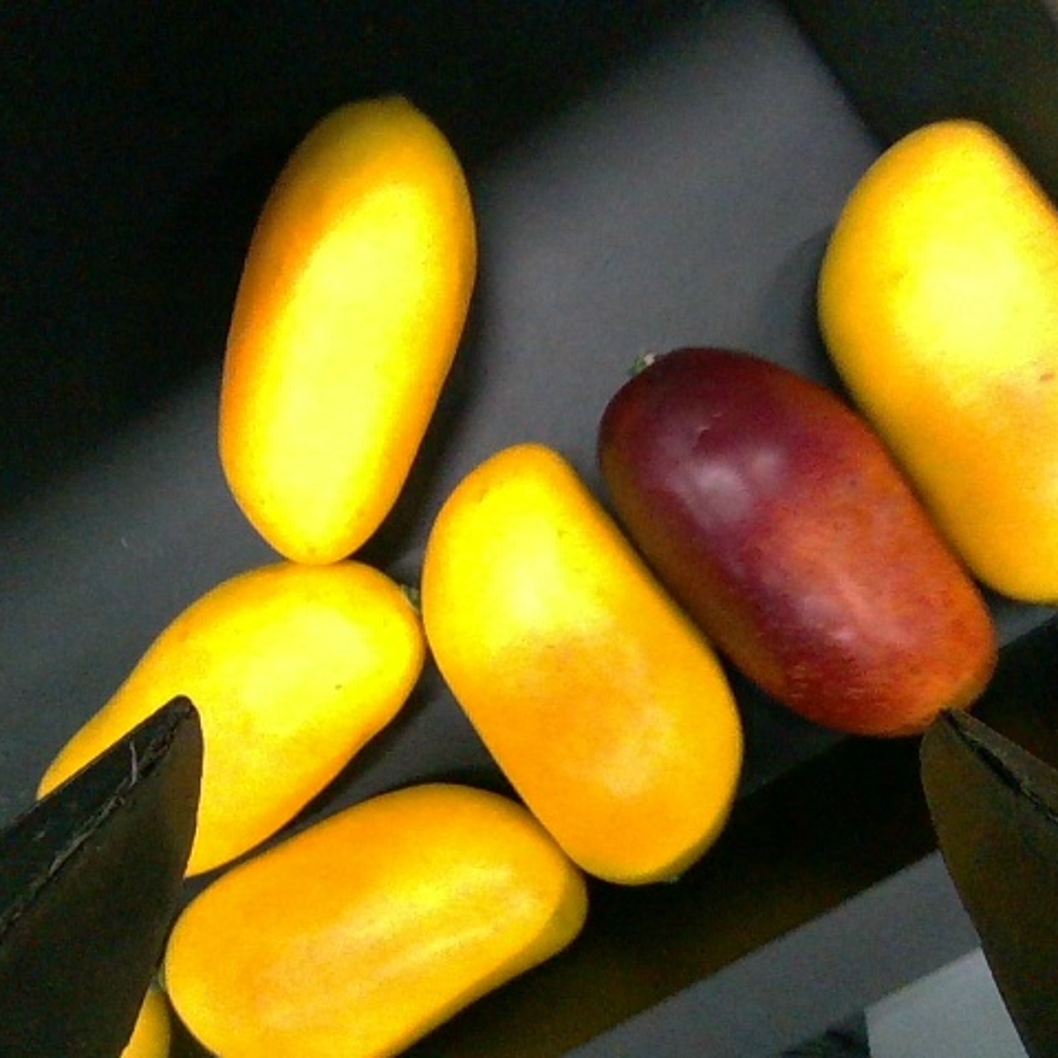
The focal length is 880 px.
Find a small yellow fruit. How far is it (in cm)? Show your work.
Position in the image: (296, 660)
Edge pixels: (162, 633), (319, 790)
Span in pixels = √((319 − 162)² + (790 − 633)²) = 222 px
Physical span ≈ 5.8 cm
Distance = focal length × physical span ÷ span in pixels = 880 × 5.8 ÷ 222 = 23.0 cm
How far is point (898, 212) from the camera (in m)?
0.193
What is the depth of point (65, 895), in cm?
7.3
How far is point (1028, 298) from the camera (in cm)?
18.0
